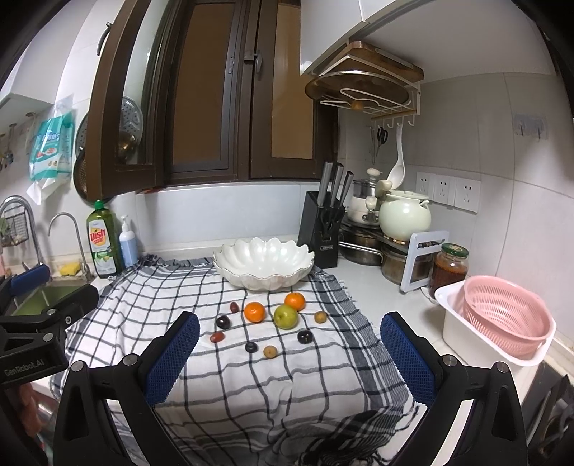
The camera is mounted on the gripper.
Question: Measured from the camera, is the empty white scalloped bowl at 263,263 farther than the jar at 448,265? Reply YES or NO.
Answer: YES

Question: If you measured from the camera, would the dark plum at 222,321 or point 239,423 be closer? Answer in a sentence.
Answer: Point 239,423 is nearer the lens.

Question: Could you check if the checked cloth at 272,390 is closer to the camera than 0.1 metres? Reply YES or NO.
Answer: NO

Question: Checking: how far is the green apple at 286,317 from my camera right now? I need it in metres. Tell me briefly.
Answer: About 0.402 metres.

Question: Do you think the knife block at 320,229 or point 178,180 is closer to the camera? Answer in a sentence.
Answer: The closer one is the knife block at 320,229.

